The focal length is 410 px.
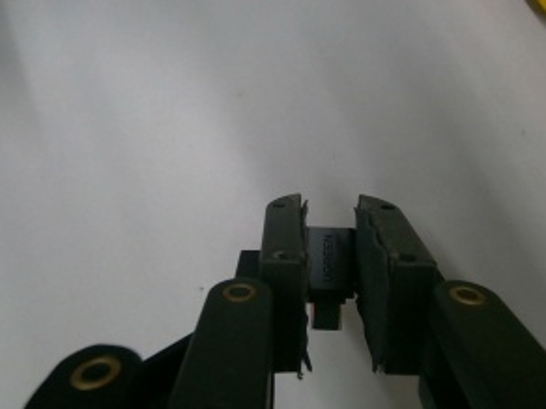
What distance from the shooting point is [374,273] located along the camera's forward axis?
7.8cm

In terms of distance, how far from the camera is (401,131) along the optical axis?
0.147 meters

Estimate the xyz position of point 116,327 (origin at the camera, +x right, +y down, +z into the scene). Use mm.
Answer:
(-53, 42, 140)

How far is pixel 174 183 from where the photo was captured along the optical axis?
151mm

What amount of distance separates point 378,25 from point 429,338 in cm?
13.1

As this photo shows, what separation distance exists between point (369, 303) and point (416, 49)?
11.4 cm

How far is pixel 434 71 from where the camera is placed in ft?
0.497

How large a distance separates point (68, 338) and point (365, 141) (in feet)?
0.408

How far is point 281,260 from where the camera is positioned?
0.244 feet

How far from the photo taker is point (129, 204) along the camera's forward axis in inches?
5.93

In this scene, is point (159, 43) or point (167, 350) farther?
point (159, 43)

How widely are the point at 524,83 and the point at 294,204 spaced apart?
0.363 ft

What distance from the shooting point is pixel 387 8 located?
0.525 feet

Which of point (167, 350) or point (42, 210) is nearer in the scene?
point (167, 350)

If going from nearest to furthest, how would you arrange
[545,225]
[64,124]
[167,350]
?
[167,350], [545,225], [64,124]

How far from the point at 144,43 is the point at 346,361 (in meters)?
0.144

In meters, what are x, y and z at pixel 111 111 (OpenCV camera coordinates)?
(-0.063, -0.037, 0.161)

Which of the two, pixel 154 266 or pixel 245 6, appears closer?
pixel 154 266

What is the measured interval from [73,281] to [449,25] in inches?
6.72

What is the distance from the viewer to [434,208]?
13.9 centimetres

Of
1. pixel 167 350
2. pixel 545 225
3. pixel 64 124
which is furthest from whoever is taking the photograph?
pixel 64 124

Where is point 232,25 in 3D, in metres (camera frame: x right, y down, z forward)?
(-0.016, -0.073, 0.165)

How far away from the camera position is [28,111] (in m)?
0.164
